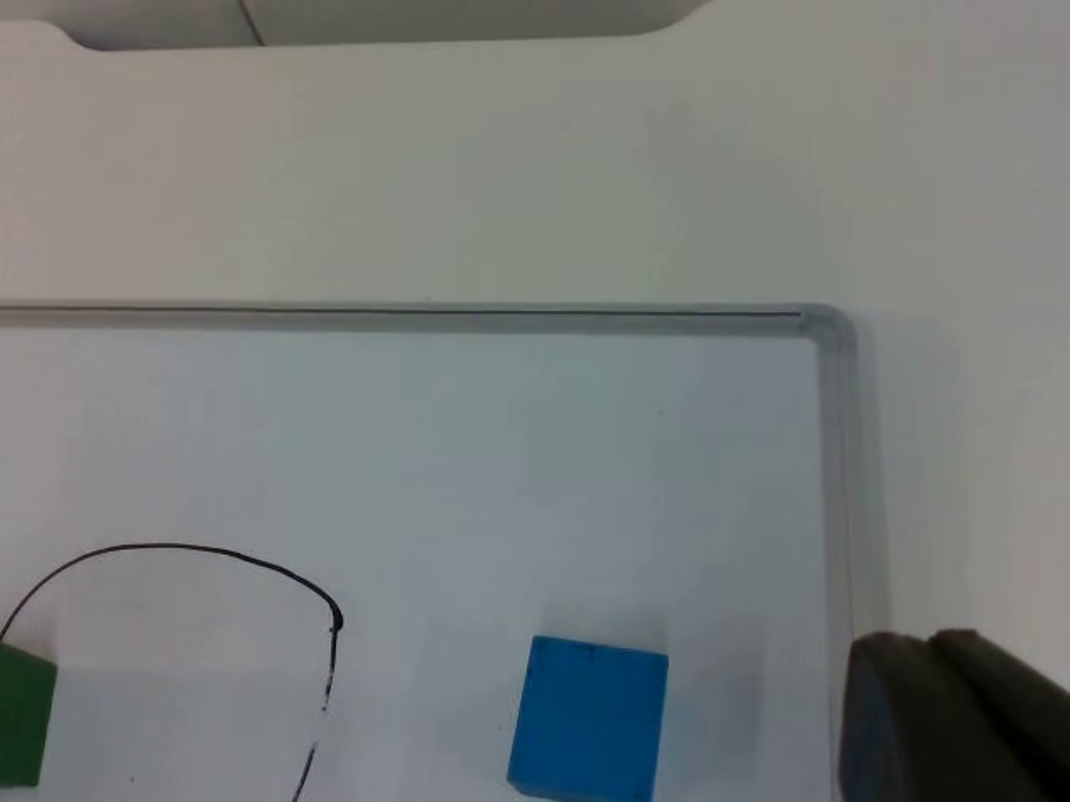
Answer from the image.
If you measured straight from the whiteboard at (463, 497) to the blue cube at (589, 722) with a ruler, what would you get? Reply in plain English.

That's roughly 134 mm.

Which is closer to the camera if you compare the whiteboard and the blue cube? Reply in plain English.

The nearer one is the blue cube.

